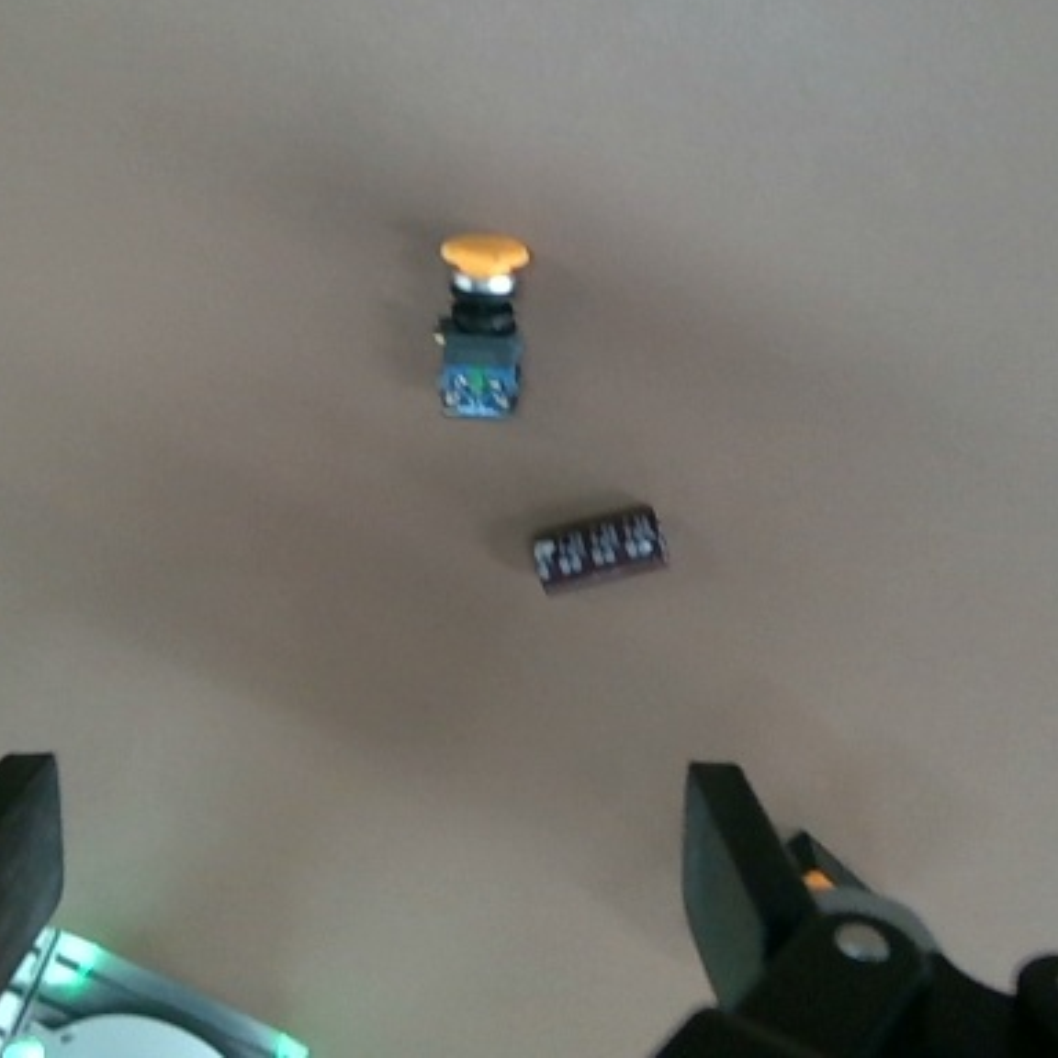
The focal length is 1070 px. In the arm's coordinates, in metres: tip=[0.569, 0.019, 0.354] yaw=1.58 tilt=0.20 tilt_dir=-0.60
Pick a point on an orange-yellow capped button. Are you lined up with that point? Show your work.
Orange-yellow capped button: at (483, 318)
Going straight down, the gripper lands at: (504, 330)
Offset right in the picture ≈ -0.010 m
Offset up in the picture ≈ 0.006 m
Picture right, in the arm's axes = (cos(yaw), sin(yaw)) = (cos(1.58), sin(1.58)) = (-0.009, 1.000)
Picture up, in the arm's axes = (-sin(yaw), cos(yaw)) = (-1.000, -0.009)
Move = offset right * picture right + offset up * picture up = -0.010 * (-0.009, 1.000) + 0.006 * (-1.000, -0.009) = (-0.006, -0.010) m
Goal = tip + move = (0.569, 0.019) + (-0.006, -0.010) = (0.563, 0.009) m
Distance to move = sqrt((-0.006)^2 + (-0.010)^2) = 0.012 m
Lined up (within 0.02 m)? 0.012 < 0.02, so yes
